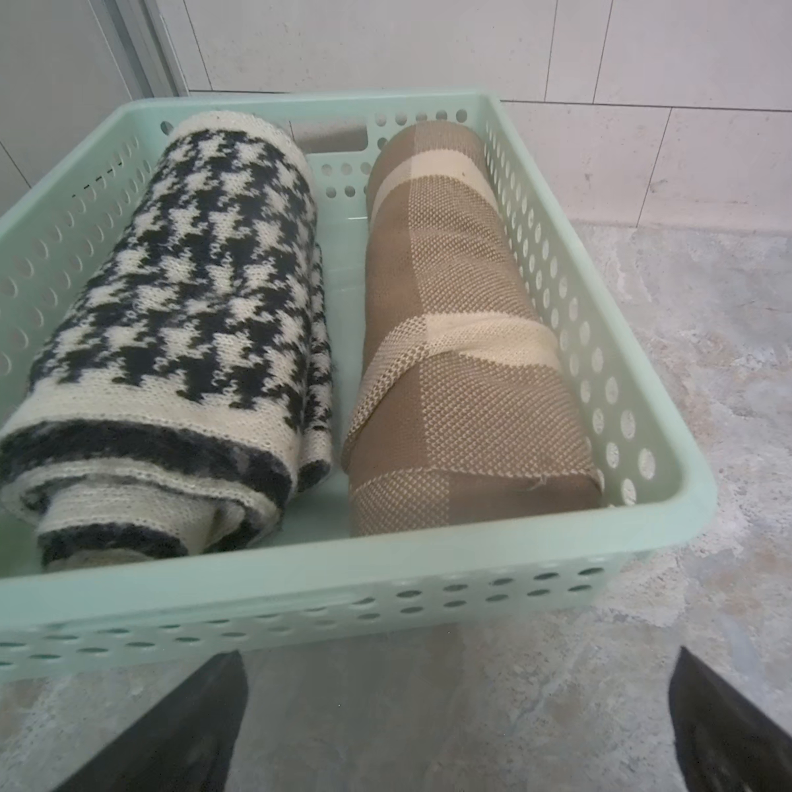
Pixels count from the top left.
Question: quick check: the black-and-white houndstooth scarf located at (183, 302) left or right of the tool tip
Answer in a sentence.
Answer: In this image, the black-and-white houndstooth scarf located at (183, 302) sits on the gripper's left.

Question: How far ahead of your fingertips is the black-and-white houndstooth scarf located at (183, 302), counting only the way the gripper faces in millimetres? Answer in a sentence.
Answer: The black-and-white houndstooth scarf located at (183, 302) lies ahead of the gripper tips, along the gripper axis, by 114 millimetres.

Question: how far is the hand from the tan checked scarf located at (457, 309) at the finger tips
Give it in millimetres. Answer in a sentence.
Answer: Distance from the claw tips to the tan checked scarf located at (457, 309) is estimated at 122 millimetres.

